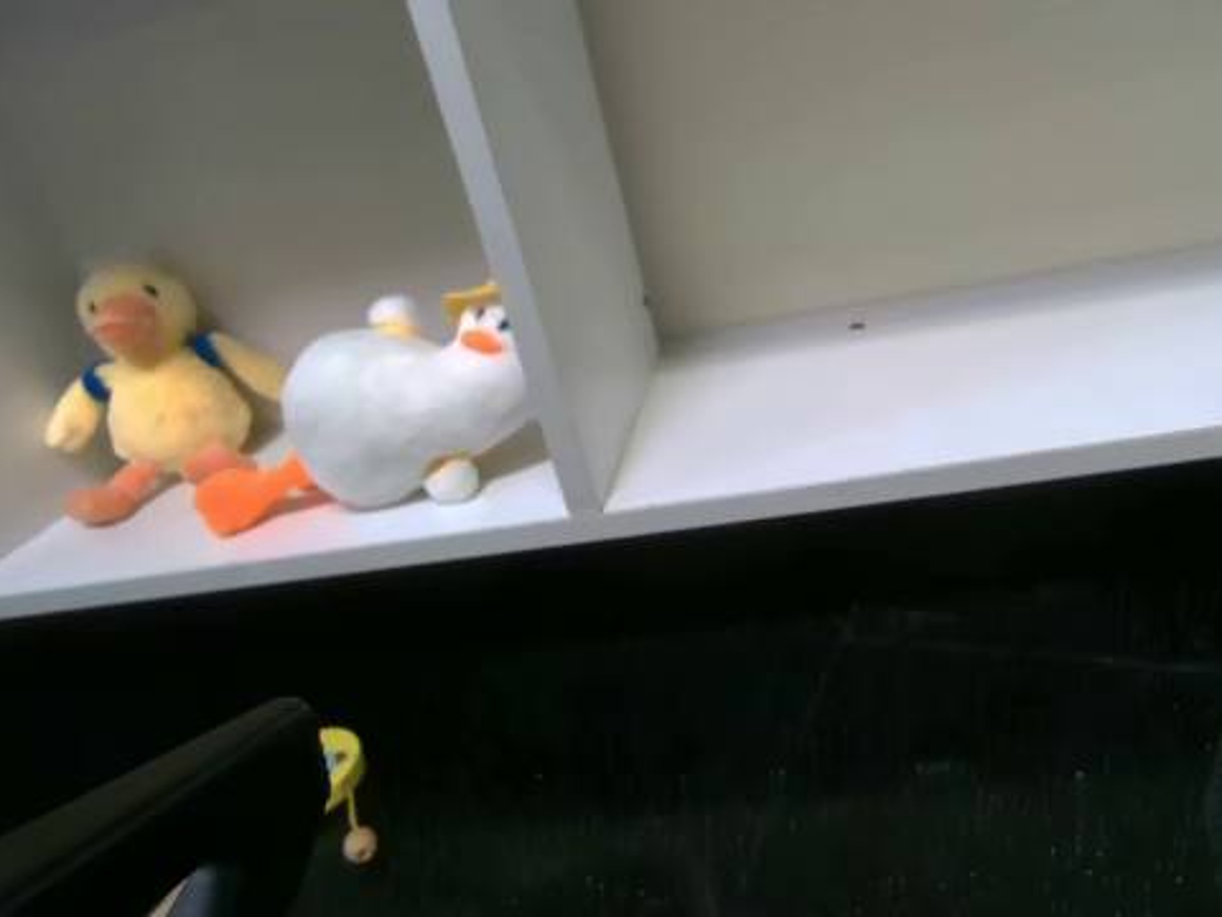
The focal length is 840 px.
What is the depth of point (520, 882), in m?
0.291
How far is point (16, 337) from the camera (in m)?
0.425
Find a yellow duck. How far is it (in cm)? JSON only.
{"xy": [179, 411], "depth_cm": 43.0}
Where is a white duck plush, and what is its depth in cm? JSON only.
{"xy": [406, 406], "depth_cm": 34.0}
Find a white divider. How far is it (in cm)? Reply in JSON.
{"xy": [502, 47], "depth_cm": 29.2}
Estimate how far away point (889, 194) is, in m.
0.460
